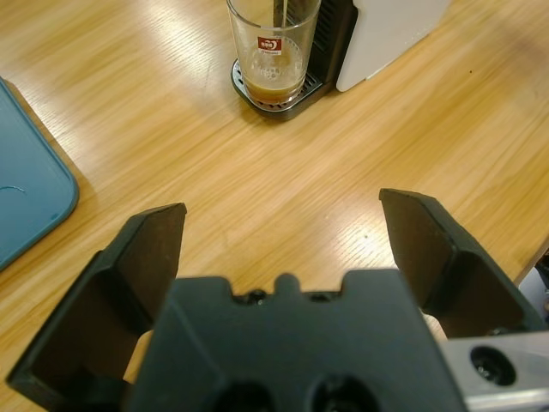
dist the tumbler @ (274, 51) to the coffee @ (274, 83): 0.04 m
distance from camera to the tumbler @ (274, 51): 0.20 m
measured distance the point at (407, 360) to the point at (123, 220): 0.27 m
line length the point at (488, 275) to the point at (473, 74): 0.37 m
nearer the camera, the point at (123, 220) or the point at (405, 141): the point at (123, 220)
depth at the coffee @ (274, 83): 0.24 m
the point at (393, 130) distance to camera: 0.29 m
